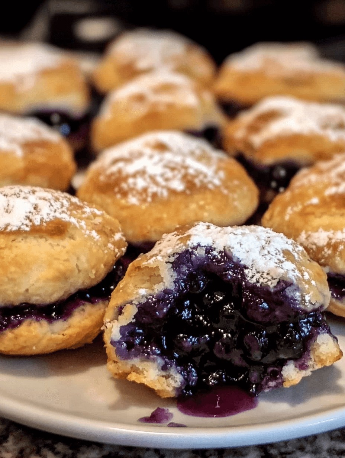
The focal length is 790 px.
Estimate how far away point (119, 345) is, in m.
0.247
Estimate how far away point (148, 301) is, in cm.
24.7
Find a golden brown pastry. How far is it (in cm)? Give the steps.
Position in the image: (219, 312)
Edges: (106, 323), (327, 303)
Size in pixels = sqrt((327 - 106)^2 + (323 - 303)^2) = 222 px
Actual size: about 7.0 cm
Depth = focal length * actual size / size in pixels = 790 * 7.0 / 222 = 24.9 cm
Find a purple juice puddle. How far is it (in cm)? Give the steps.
Position in the image: (218, 402)
Edges: (177, 406), (257, 399)
Size in pixels = sqrt((257 - 177)^2 + (406 - 399)^2) = 80 px
Actual size: about 2.5 cm
Depth = focal length * actual size / size in pixels = 790 * 2.5 / 80 = 24.7 cm
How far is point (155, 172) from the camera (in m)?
0.323
